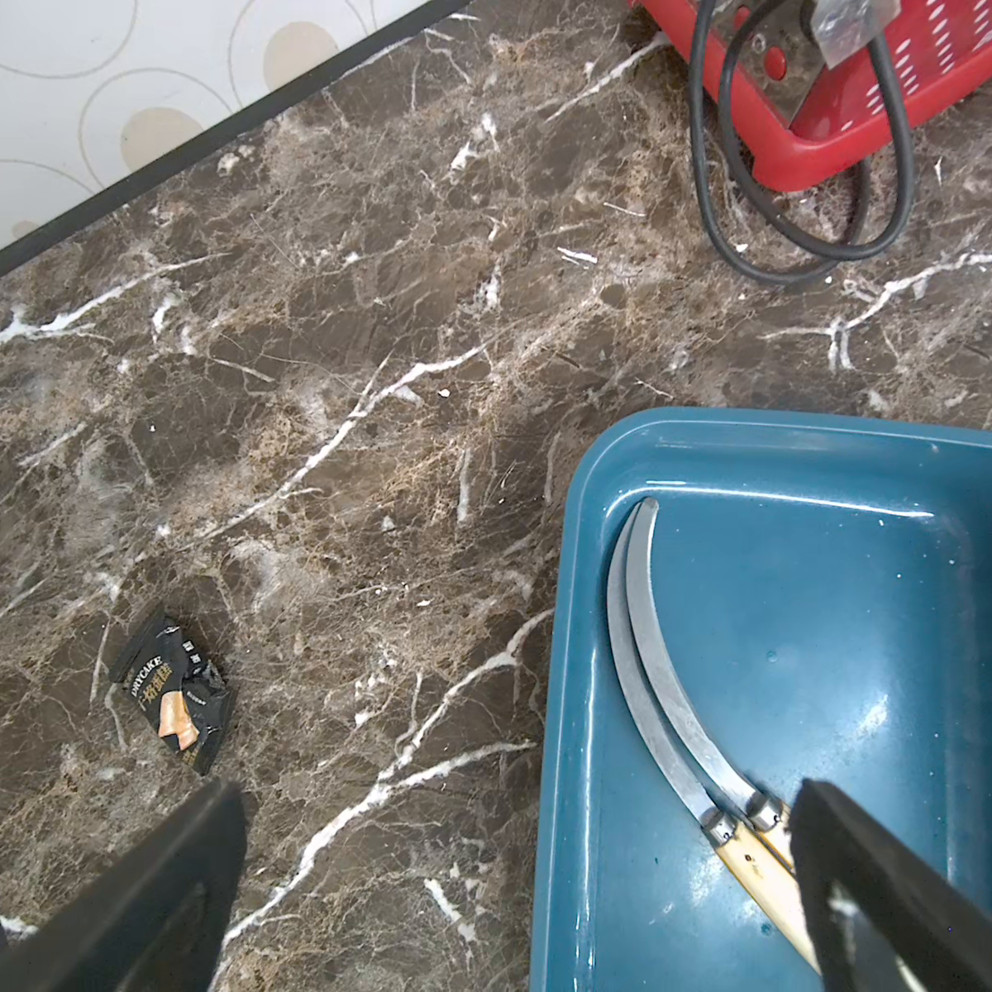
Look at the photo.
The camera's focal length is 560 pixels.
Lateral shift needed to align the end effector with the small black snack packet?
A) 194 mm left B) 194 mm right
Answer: A) 194 mm left
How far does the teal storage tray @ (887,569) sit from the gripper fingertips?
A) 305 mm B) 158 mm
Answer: A) 305 mm
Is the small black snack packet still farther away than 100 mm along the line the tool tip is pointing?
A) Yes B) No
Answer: A) Yes
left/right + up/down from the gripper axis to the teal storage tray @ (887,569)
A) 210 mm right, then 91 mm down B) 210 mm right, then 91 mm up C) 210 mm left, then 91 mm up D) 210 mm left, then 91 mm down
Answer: A) 210 mm right, then 91 mm down
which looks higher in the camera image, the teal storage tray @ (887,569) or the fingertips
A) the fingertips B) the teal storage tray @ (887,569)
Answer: B) the teal storage tray @ (887,569)
